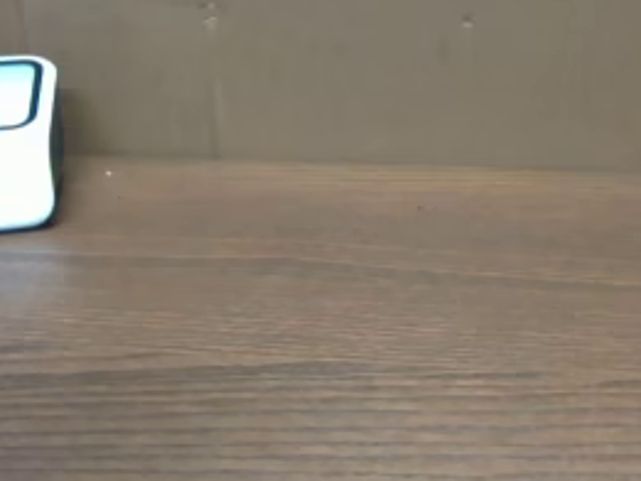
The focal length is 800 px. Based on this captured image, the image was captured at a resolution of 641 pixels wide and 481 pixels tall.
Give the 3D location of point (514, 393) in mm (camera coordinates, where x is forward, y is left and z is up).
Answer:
(389, -95, -75)

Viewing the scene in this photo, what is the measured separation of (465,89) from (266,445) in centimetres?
33.3

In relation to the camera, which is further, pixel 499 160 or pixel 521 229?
pixel 499 160

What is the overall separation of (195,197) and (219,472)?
0.907 ft

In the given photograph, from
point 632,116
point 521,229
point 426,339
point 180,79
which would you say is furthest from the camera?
point 180,79

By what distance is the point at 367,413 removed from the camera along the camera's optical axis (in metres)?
0.38

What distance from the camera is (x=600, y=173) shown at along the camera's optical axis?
607mm

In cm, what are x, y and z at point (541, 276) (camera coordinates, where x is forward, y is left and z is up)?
(48.0, -13.5, -2.2)

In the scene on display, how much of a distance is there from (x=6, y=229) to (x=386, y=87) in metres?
0.29

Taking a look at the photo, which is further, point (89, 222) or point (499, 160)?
point (499, 160)

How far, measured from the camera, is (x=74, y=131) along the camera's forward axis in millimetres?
662

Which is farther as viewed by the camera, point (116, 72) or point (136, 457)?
point (116, 72)

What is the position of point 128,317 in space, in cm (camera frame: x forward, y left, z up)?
(45.8, 10.6, -4.3)

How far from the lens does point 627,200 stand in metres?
0.57

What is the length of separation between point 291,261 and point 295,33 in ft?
0.62

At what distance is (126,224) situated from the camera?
0.55 m

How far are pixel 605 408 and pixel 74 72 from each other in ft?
1.54

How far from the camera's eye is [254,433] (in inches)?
14.65

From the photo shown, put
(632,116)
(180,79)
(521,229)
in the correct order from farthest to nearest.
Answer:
(180,79), (632,116), (521,229)

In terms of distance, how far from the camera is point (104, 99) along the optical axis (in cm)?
64.4

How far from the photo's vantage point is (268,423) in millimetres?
378

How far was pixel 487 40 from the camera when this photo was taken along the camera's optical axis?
1.872ft

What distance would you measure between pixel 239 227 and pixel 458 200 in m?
0.16
